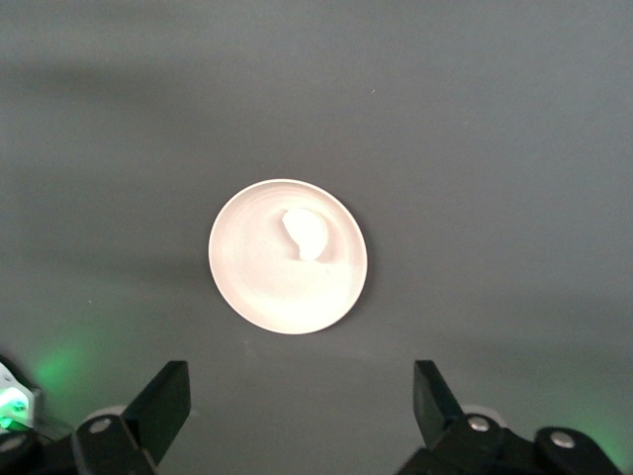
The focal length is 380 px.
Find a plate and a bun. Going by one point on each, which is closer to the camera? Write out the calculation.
Plate: pixel (260, 287), depth ≈ 50.1 cm
Bun: pixel (306, 233), depth ≈ 44.4 cm
Comparison: 44.4 < 50.1
Closer: bun
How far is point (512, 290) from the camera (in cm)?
46.1
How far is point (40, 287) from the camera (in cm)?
55.9
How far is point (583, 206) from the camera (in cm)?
42.6
